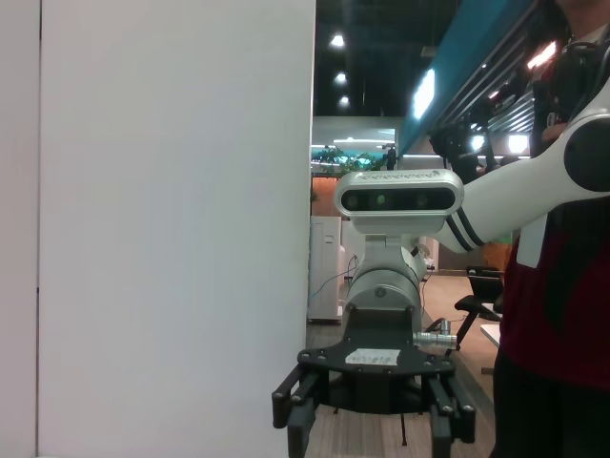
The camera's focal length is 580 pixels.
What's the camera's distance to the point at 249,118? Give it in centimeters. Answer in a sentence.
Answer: Measured from the camera, the point at 249,118 is 77.8 cm away.
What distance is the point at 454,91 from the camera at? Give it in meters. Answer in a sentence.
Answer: From where the picture was taken, the point at 454,91 is about 3.616 m away.
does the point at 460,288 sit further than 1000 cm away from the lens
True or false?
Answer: false
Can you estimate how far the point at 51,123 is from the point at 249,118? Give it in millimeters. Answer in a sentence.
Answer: Taking depth into account, the point at 249,118 and the point at 51,123 are 275 mm apart.
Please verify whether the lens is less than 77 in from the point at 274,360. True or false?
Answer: true
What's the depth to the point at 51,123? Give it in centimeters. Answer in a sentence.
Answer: The range from the camera to the point at 51,123 is 80.7 cm.
